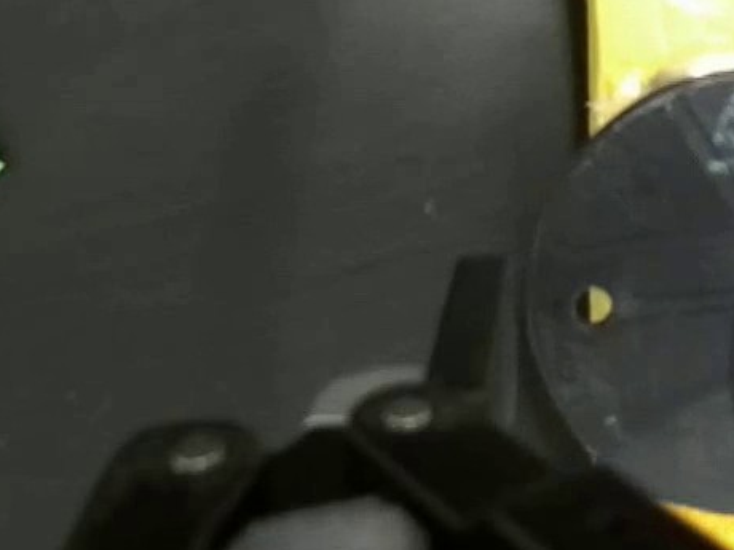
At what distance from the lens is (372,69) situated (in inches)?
10.16

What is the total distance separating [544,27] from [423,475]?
163 millimetres

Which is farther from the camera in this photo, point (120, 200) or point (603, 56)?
point (120, 200)

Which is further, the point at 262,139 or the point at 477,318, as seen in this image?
the point at 262,139

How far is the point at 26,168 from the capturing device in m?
0.27

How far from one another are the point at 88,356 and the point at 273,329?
0.04 meters

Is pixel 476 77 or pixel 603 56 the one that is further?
pixel 476 77

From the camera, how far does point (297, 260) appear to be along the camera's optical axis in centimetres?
26.8

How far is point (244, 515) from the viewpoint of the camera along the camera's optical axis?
0.353ft

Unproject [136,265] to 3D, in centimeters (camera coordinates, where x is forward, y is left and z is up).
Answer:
(27.3, 4.9, 0.3)

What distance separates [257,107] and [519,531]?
0.603 ft

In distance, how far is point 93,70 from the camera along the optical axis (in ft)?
0.88

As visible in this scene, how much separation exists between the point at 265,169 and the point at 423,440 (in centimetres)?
15.9

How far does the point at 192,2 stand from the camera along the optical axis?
0.26 metres

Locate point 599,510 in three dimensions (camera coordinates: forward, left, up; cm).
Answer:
(9.3, -1.8, -1.9)

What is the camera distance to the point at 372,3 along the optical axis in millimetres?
255

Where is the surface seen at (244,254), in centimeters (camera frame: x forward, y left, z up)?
(27.0, 2.6, 0.5)

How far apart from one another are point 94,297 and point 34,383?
0.93 inches

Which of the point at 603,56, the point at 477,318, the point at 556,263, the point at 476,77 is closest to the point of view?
the point at 477,318

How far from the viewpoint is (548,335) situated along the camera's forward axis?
0.18 meters

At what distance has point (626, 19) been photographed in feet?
0.67

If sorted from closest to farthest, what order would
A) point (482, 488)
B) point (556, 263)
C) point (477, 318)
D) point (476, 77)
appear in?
point (482, 488), point (477, 318), point (556, 263), point (476, 77)

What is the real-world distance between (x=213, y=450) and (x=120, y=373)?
6.69 inches
